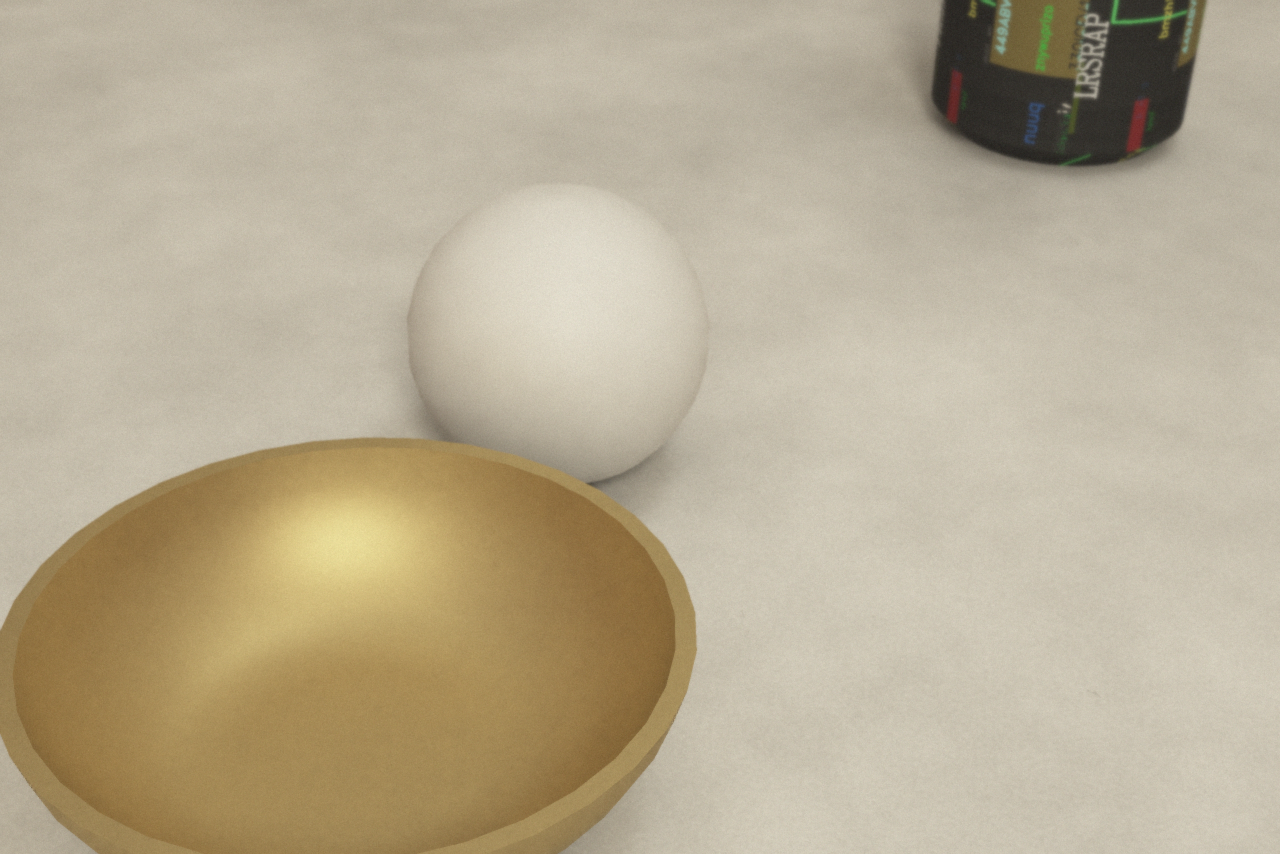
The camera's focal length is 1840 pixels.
**Question:** how far is it point x=190, y=33 to point x=479, y=682
(in centimeters)
**Answer:** 30.5 centimetres or so.

**Question:** Point x=479, y=682 — depth, in centimeters?
**Answer:** 28.8 centimetres or so.

**Question:** i need the depth for the bowl at x=347, y=657
(in centimeters)
**Answer:** Estimated at 29.2 centimetres.

**Question:** Please compute the straight-line distance between point x=1207, y=617 and the bowl at x=347, y=657. (in centimeters)
**Answer:** The distance is about 14.4 centimetres.

**Question:** Point x=190, y=33 — depth, in centimeters?
**Answer:** It's about 53.0 centimetres away.

